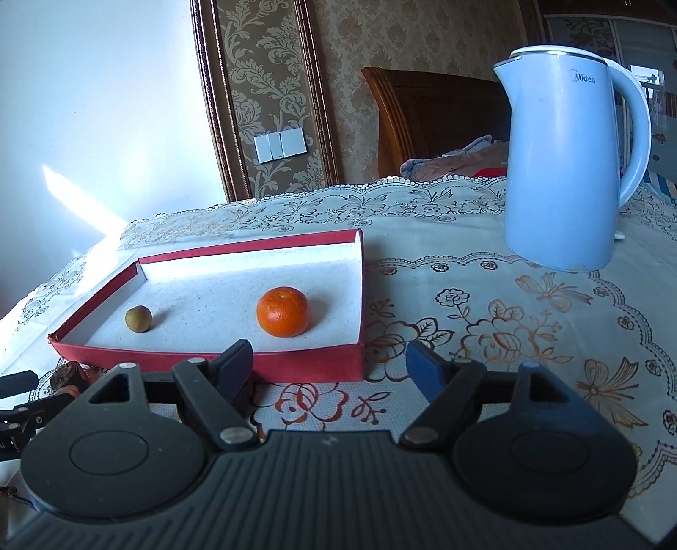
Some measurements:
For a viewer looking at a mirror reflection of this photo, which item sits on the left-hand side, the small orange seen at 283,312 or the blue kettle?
the blue kettle

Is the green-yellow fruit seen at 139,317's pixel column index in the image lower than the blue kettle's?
yes

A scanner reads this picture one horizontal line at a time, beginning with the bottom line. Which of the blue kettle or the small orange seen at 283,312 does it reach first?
the small orange

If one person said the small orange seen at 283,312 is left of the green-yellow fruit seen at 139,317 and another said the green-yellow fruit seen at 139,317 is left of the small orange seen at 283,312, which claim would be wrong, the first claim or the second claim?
the first claim

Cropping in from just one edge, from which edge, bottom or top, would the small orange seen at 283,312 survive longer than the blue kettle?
top

